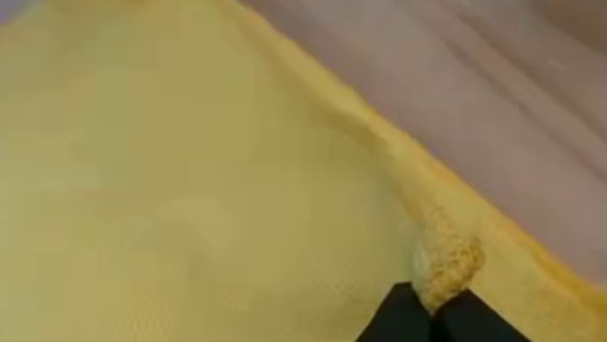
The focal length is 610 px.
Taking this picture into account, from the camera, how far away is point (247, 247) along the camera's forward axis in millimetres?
194

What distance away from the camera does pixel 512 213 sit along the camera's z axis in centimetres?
18.3

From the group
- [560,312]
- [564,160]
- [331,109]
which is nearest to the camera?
[560,312]

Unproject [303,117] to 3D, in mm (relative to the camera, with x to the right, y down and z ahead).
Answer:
(1, -20, 229)

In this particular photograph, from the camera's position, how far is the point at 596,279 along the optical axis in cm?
16.0

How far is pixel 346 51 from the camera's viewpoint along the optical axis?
0.26 metres

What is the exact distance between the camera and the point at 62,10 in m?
0.33

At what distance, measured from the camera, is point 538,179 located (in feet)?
0.62

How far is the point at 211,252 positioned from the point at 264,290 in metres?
0.03

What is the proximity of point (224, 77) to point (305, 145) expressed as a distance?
0.06m

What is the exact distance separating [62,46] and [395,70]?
163 mm

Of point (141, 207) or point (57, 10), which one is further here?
point (57, 10)

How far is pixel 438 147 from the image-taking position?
209 millimetres

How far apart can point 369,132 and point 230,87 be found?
67 millimetres

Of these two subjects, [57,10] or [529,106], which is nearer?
[529,106]

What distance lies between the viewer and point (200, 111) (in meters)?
0.25

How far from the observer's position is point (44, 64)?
30.0 centimetres

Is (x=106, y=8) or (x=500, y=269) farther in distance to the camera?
(x=106, y=8)

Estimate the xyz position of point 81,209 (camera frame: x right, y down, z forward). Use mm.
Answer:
(-79, 14, 228)

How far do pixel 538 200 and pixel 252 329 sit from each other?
0.313 ft

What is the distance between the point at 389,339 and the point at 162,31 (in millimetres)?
242

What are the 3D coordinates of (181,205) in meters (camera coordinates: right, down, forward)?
(-0.041, 0.012, 0.215)

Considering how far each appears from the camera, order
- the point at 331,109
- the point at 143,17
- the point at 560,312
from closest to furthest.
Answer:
the point at 560,312
the point at 331,109
the point at 143,17
